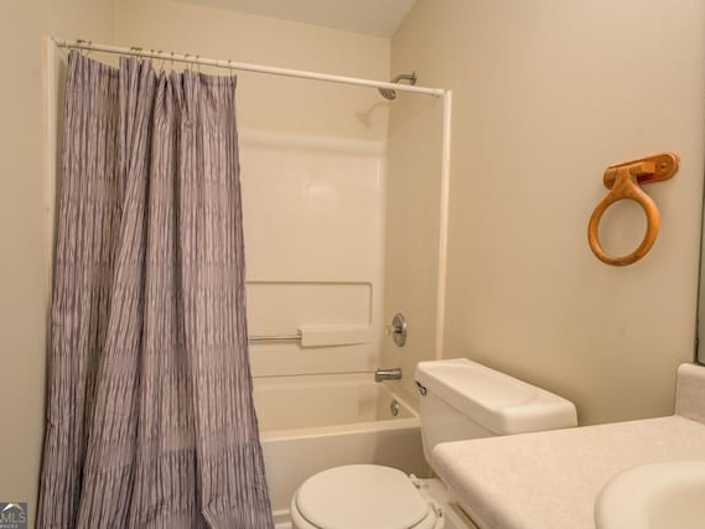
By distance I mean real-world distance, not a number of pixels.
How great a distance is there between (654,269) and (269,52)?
81.1 inches

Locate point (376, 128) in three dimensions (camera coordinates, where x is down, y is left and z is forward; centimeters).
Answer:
(-83, -14, 224)

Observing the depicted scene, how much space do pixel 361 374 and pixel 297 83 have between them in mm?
1729

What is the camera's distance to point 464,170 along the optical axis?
149 centimetres

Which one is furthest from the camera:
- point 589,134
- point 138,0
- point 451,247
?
point 138,0

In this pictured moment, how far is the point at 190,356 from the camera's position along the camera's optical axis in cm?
124

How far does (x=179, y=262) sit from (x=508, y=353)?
115 cm

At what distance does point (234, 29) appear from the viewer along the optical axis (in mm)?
1999

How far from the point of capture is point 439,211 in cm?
164

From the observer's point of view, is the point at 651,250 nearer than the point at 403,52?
Yes

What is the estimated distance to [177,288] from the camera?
128cm

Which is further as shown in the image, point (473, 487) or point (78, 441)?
point (78, 441)

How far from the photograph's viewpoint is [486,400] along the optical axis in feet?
3.20

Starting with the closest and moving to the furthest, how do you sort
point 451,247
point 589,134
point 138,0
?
point 589,134 → point 451,247 → point 138,0

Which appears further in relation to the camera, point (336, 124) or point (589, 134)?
point (336, 124)

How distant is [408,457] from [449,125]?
1.42m

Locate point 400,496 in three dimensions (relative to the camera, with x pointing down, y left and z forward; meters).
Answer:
(0.71, -0.15, 1.14)

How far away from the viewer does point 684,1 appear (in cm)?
74

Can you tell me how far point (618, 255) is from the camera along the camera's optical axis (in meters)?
0.86

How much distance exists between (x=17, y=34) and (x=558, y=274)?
5.24 feet

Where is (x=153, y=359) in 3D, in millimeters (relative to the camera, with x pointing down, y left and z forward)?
(317, 664, 1213)

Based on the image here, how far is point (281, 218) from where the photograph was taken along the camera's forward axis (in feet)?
6.86

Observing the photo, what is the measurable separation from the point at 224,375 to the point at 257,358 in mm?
763
